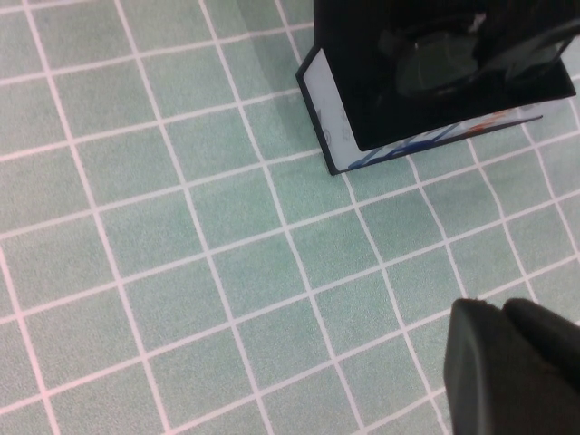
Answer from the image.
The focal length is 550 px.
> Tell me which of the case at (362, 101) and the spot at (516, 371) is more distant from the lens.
My answer is the case at (362, 101).
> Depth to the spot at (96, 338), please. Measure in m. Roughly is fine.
0.29 m from the camera.
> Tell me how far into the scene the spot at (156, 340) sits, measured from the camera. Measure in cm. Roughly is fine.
It's roughly 29 cm from the lens.
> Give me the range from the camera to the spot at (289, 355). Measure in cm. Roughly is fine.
The camera is 31 cm from the spot at (289, 355).
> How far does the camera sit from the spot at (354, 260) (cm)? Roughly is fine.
It's about 33 cm away.
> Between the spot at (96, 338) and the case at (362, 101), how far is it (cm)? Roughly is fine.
Best guess: 19 cm.
